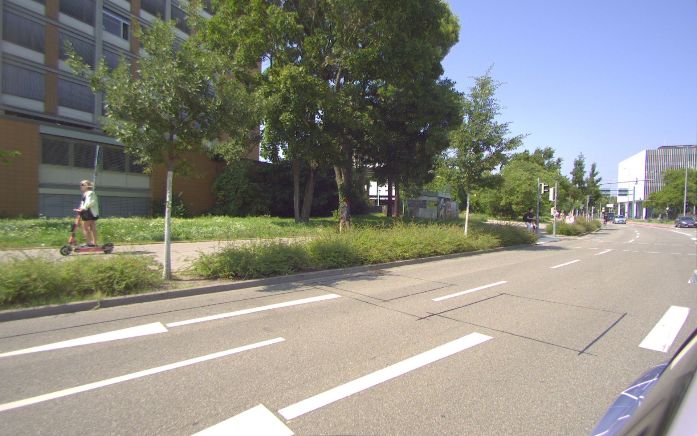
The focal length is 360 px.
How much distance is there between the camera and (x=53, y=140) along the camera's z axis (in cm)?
1829

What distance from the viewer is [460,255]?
41.6 ft

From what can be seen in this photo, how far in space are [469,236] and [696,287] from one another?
7894 mm

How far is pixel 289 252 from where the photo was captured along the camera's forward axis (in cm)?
848

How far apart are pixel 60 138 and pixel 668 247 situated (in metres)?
29.8

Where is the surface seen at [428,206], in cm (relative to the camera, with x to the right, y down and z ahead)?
(753, -58, 3188)

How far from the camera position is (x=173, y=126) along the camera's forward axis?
7101mm

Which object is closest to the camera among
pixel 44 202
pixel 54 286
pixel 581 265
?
pixel 54 286

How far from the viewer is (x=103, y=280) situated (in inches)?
238

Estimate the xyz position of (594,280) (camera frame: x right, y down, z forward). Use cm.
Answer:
(567, 145, 815)

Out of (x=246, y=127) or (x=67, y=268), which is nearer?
(x=67, y=268)

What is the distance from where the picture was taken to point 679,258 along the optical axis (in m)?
12.2

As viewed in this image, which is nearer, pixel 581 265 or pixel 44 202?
pixel 581 265

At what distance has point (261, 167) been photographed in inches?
1180

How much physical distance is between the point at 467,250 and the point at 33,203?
20119mm

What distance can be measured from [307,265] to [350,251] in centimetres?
123

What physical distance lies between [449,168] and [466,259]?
14.6 feet

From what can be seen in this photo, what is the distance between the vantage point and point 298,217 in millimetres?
20357

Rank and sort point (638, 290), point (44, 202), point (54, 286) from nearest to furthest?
point (54, 286)
point (638, 290)
point (44, 202)

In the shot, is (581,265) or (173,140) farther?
(581,265)

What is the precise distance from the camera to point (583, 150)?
1115 inches

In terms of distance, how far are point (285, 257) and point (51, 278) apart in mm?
4037

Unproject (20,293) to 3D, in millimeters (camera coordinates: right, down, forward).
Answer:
(-4793, 1142, 5348)
